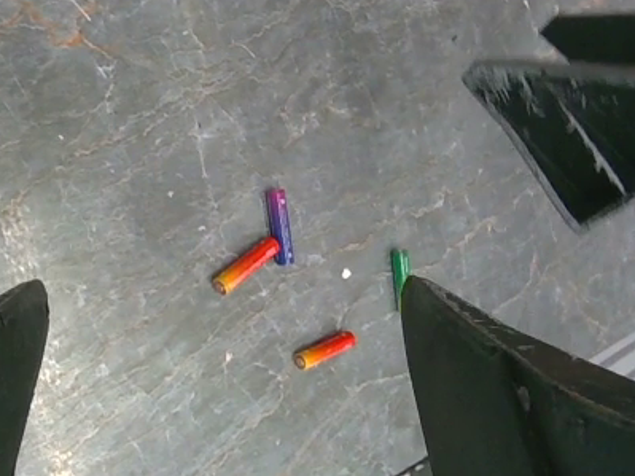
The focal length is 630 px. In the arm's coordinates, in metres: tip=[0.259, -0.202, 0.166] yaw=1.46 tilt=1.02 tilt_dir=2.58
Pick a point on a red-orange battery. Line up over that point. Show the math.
Red-orange battery: pixel (226, 282)
Going straight down, the gripper lands at: (22, 259)
Error right in the image ~ 0.105 m
Error up in the image ~ -0.016 m
Image right, in the arm's axes = (cos(yaw), sin(yaw)) = (cos(1.46), sin(1.46)) = (0.111, 0.994)
Image up, in the arm's axes = (-sin(yaw), cos(yaw)) = (-0.994, 0.111)
Move = error right * image right + error up * image up = 0.105 * (0.111, 0.994) + (-0.016) * (-0.994, 0.111) = (0.028, 0.103) m
Target = tip + move = (0.259, -0.202) + (0.028, 0.103) = (0.287, -0.099) m
Distance to move = sqrt(0.028**2 + 0.103**2) = 0.107 m
Lined up before moving (within 0.02 m)? 0.107 >= 0.02, so no
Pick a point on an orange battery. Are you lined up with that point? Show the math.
Orange battery: pixel (328, 347)
Going straight down, the gripper lands at: (22, 259)
Error right in the image ~ 0.180 m
Error up in the image ~ -0.060 m
Image right, in the arm's axes = (cos(yaw), sin(yaw)) = (cos(1.46), sin(1.46)) = (0.111, 0.994)
Image up, in the arm's axes = (-sin(yaw), cos(yaw)) = (-0.994, 0.111)
Move = error right * image right + error up * image up = 0.180 * (0.111, 0.994) + (-0.060) * (-0.994, 0.111) = (0.080, 0.172) m
Target = tip + move = (0.259, -0.202) + (0.080, 0.172) = (0.339, -0.030) m
Distance to move = sqrt(0.080**2 + 0.172**2) = 0.190 m
Lined up (within 0.02 m)? 0.190 >= 0.02, so no
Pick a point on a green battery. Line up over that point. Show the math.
Green battery: pixel (400, 258)
Going straight down, the gripper lands at: (22, 259)
Error right in the image ~ 0.246 m
Error up in the image ~ -0.010 m
Image right, in the arm's axes = (cos(yaw), sin(yaw)) = (cos(1.46), sin(1.46)) = (0.111, 0.994)
Image up, in the arm's axes = (-sin(yaw), cos(yaw)) = (-0.994, 0.111)
Move = error right * image right + error up * image up = 0.246 * (0.111, 0.994) + (-0.010) * (-0.994, 0.111) = (0.037, 0.243) m
Target = tip + move = (0.259, -0.202) + (0.037, 0.243) = (0.296, 0.041) m
Distance to move = sqrt(0.037**2 + 0.243**2) = 0.246 m
Lined up before moving (within 0.02 m)? 0.246 >= 0.02, so no
